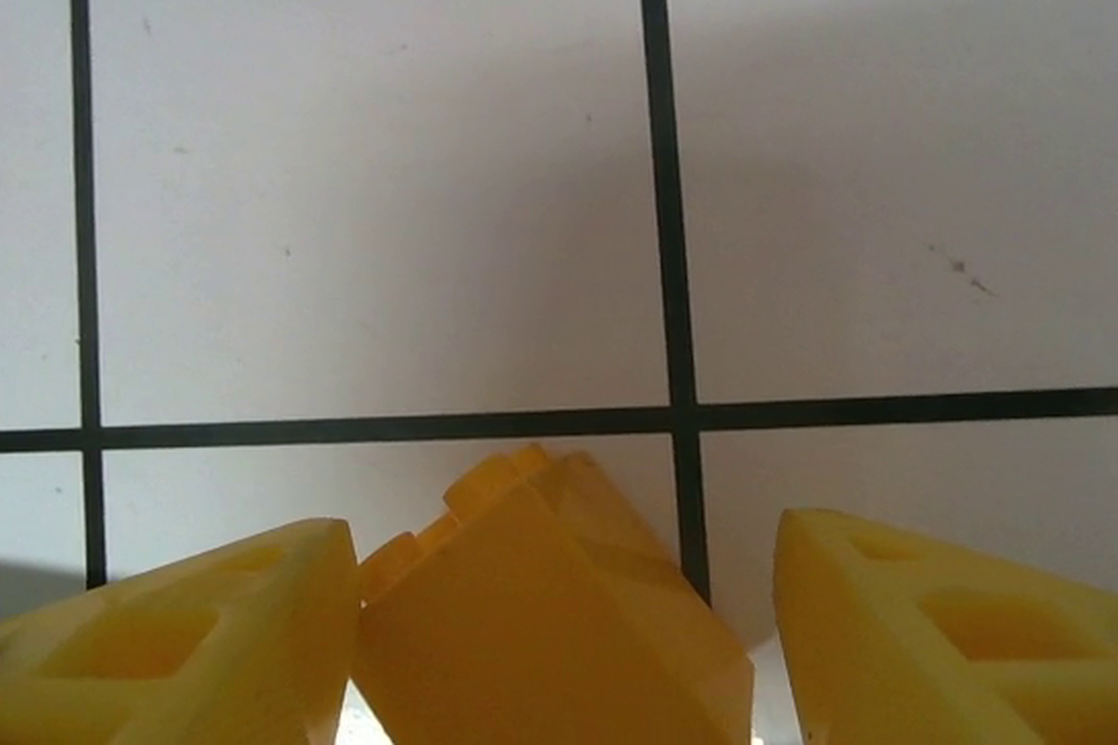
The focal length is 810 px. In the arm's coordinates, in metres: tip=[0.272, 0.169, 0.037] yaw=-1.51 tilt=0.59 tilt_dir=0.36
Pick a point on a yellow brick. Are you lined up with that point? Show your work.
Yellow brick: at (534, 620)
Spot straight below the gripper: (572, 546)
Offset right in the picture ≈ -0.005 m
Offset up in the picture ≈ -0.009 m
Picture right, in the arm's axes = (cos(yaw), sin(yaw)) = (cos(-1.51), sin(-1.51)) = (0.061, -0.998)
Picture up, in the arm's axes = (-sin(yaw), cos(yaw)) = (0.998, 0.061)
Move = offset right · picture right + offset up · picture up = -0.005 · (0.061, -0.998) + (-0.009) · (0.998, 0.061) = (-0.009, 0.004) m
New position = tip + move = (0.272, 0.169) + (-0.009, 0.004) = (0.263, 0.173) m
Distance to move = √((-0.009)² + 0.004²) = 0.010 m
Lined up (within 0.02 m)? 0.010 < 0.02, so yes
